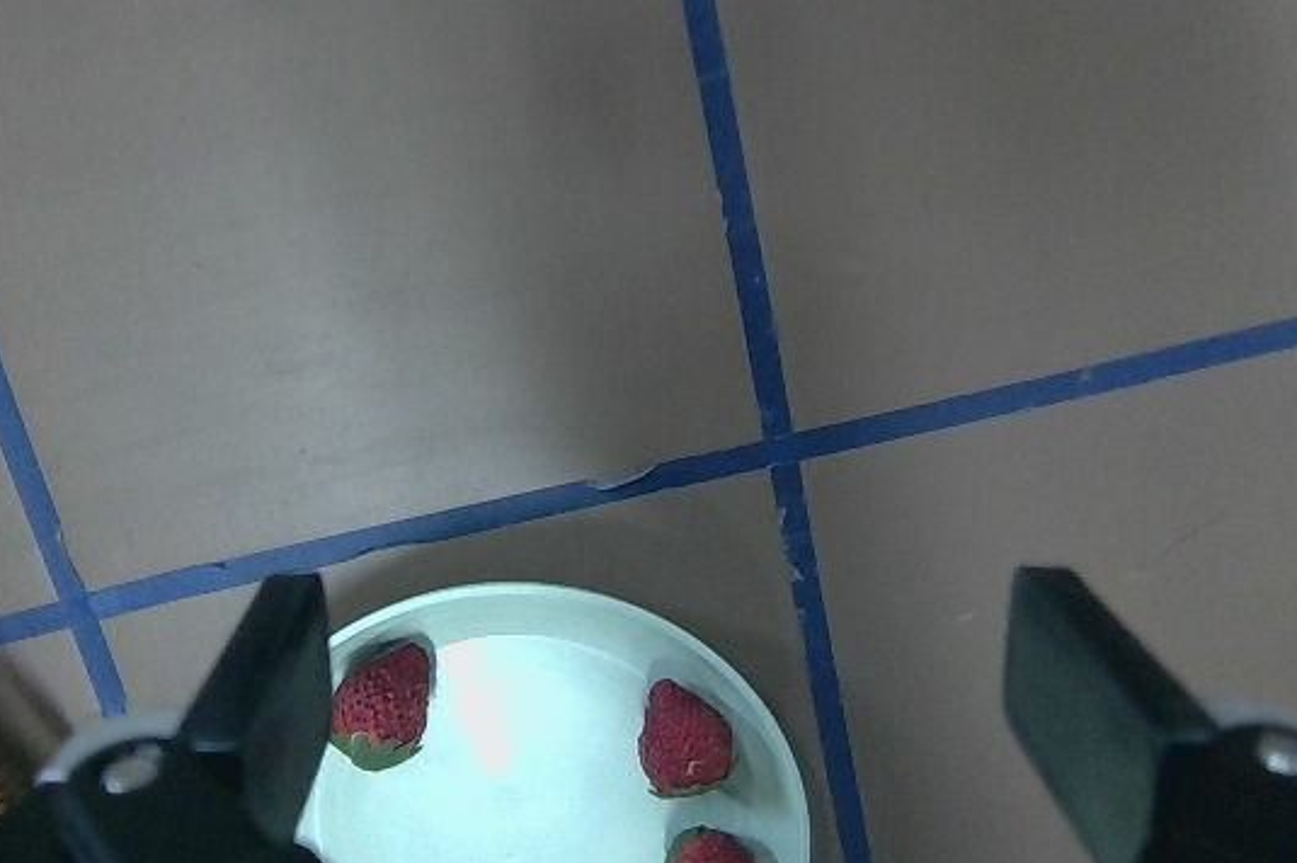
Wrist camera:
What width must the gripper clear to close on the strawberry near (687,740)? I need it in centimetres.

2.9 cm

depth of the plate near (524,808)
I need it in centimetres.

38.9 cm

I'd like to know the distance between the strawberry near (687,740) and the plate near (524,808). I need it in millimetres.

71 mm

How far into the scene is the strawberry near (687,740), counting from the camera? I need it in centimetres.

35.7 cm

